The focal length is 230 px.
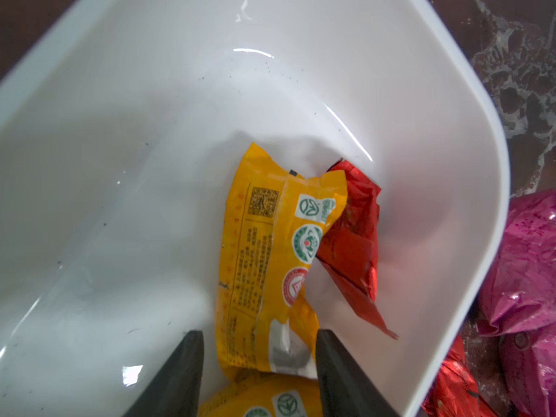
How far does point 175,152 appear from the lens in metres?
0.118

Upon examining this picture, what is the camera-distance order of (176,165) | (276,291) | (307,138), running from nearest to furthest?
(276,291) → (176,165) → (307,138)

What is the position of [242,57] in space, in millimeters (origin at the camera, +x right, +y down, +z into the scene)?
(-20, -76, 124)

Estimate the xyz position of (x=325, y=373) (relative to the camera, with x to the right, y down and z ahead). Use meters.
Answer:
(0.016, 0.054, 0.084)

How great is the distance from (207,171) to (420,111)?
109 mm

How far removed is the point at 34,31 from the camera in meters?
0.097

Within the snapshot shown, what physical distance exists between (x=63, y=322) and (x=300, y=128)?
15.7 centimetres

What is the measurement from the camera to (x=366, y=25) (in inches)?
3.87

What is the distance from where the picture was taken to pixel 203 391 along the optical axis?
132 mm

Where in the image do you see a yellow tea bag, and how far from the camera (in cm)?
[261, 270], 10.0 cm

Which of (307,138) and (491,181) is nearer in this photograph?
(491,181)

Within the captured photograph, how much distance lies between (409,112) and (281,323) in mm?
111

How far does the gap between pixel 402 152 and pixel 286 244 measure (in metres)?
0.087

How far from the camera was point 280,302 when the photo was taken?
9.5 cm

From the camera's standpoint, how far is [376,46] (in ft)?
0.341

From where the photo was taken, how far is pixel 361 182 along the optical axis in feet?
0.433

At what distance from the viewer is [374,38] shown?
3.99 inches

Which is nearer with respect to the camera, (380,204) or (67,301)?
(67,301)
